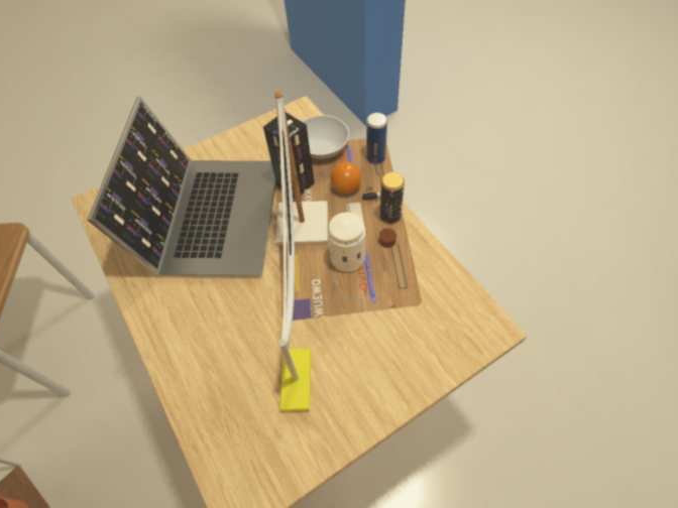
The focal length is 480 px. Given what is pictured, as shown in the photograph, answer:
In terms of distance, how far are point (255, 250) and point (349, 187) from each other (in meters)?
0.274

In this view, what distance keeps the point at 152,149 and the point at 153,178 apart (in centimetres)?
7.1

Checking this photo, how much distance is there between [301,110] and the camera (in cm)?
140.6

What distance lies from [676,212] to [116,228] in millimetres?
2159

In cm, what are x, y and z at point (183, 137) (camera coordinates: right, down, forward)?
(-76.2, -56.9, 238.0)

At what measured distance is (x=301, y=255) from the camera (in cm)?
113.4

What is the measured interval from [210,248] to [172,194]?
18.1 cm

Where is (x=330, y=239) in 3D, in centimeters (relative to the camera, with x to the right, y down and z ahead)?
(-1.9, -3.1, 102.1)

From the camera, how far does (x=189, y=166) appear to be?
128.5 centimetres

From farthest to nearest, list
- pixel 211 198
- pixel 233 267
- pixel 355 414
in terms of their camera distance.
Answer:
pixel 211 198
pixel 233 267
pixel 355 414

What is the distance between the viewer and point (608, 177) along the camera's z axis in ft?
6.975

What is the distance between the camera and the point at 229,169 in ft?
4.181

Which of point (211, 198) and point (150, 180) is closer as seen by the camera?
point (150, 180)

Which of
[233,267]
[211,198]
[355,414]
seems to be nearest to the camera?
[355,414]

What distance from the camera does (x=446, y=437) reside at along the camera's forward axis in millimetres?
1567

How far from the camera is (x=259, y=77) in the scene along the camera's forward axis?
260.7cm

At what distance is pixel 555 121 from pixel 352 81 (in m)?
1.021

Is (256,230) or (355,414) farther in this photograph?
(256,230)

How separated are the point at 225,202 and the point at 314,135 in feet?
1.038

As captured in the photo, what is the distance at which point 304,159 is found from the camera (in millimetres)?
1153

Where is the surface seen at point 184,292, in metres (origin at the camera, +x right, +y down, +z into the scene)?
(-0.349, 0.088, 1.096)

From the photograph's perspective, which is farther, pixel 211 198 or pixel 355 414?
pixel 211 198

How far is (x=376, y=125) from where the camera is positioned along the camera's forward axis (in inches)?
45.94
